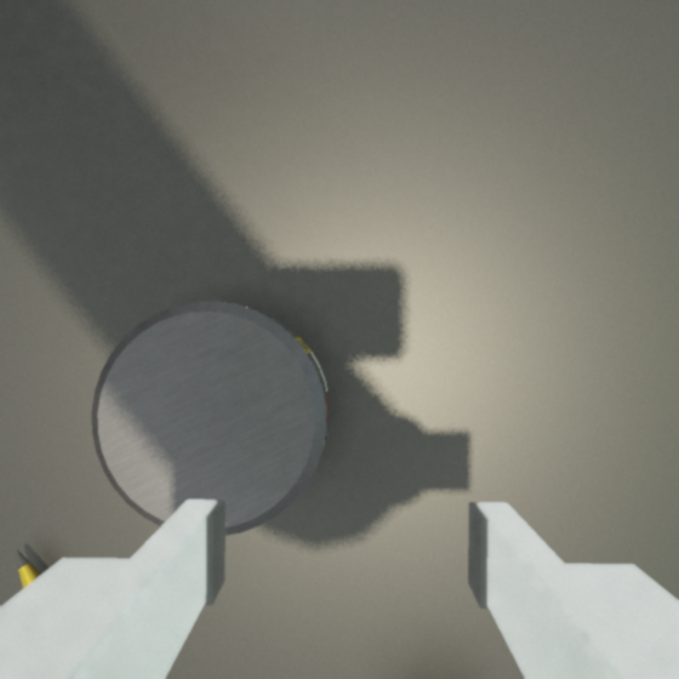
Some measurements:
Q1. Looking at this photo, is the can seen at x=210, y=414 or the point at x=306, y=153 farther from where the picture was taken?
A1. The point at x=306, y=153, it's more distant.

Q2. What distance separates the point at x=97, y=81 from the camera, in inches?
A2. It's roughly 10 in from the lens.

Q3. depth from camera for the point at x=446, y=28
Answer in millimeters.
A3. It's about 241 mm away.

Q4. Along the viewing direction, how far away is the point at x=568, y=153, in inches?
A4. Estimated at 9 in.

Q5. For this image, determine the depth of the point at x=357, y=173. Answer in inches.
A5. Close to 10 in.

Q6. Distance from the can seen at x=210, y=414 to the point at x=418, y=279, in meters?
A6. About 0.10 m, straight-line.

